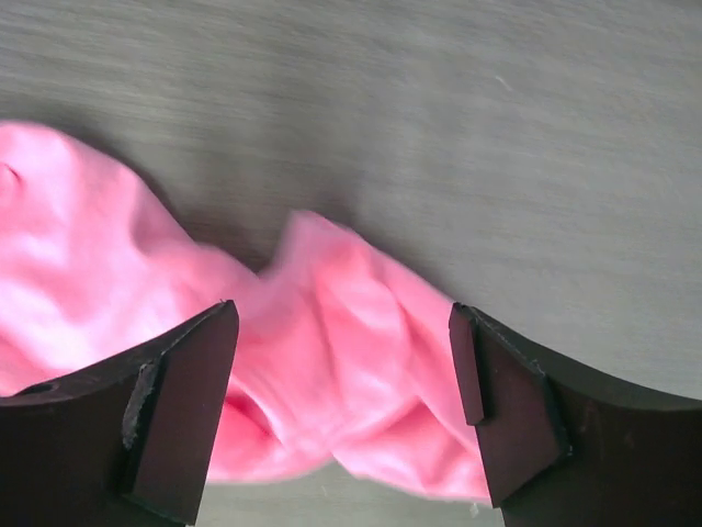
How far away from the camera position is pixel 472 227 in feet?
0.771

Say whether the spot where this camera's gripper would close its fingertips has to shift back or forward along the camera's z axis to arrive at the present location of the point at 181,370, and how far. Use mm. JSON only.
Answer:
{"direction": "back", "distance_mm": 48}

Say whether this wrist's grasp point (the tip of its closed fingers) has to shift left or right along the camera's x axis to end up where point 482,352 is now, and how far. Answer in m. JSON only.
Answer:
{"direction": "right", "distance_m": 0.039}

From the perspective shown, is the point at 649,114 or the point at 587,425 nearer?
the point at 587,425

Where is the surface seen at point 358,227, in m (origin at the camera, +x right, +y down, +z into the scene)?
(0.003, -0.019, 0.227)

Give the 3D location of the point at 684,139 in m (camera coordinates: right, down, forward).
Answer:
(0.184, -0.068, 0.235)

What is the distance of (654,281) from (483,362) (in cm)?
20.6

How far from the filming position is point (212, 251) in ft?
0.657

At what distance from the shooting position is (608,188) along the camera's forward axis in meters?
0.238

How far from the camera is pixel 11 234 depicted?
173 mm

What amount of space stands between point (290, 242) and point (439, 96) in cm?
10.4

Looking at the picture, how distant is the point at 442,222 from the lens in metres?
0.232

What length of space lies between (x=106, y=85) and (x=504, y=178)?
0.198 m

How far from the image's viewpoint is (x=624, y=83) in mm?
220

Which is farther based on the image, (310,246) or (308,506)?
(308,506)

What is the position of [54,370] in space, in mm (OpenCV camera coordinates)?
(-129, 46, 184)

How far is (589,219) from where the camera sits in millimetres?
243

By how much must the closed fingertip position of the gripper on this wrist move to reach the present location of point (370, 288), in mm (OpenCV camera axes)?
(11, -7, 45)

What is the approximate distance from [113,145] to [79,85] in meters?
0.028

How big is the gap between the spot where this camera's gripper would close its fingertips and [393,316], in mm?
52

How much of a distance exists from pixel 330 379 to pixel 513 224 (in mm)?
130

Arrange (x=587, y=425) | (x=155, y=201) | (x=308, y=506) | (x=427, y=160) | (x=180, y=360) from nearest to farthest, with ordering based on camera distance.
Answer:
1. (x=587, y=425)
2. (x=180, y=360)
3. (x=155, y=201)
4. (x=427, y=160)
5. (x=308, y=506)

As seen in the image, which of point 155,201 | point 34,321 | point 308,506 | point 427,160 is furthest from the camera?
point 308,506

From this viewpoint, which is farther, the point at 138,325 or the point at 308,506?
the point at 308,506

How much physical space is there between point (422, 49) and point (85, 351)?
0.667 feet

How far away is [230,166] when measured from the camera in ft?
0.686

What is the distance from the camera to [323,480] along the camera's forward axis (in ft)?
0.912
